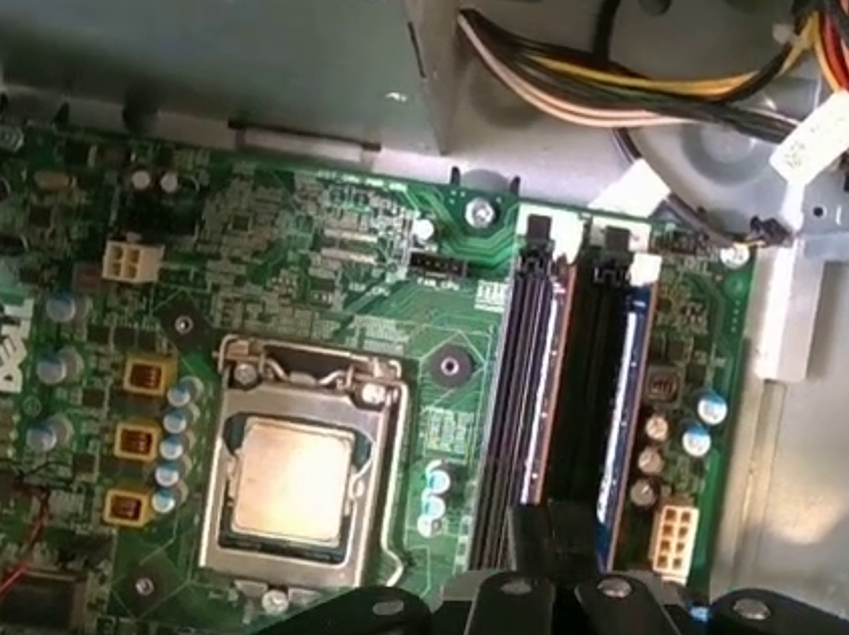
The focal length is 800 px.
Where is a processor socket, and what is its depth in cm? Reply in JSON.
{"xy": [311, 416], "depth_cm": 21.8}
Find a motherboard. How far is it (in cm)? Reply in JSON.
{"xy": [208, 390], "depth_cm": 22.0}
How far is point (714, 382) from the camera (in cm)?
22.5
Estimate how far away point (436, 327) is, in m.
0.22
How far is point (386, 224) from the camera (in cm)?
22.2
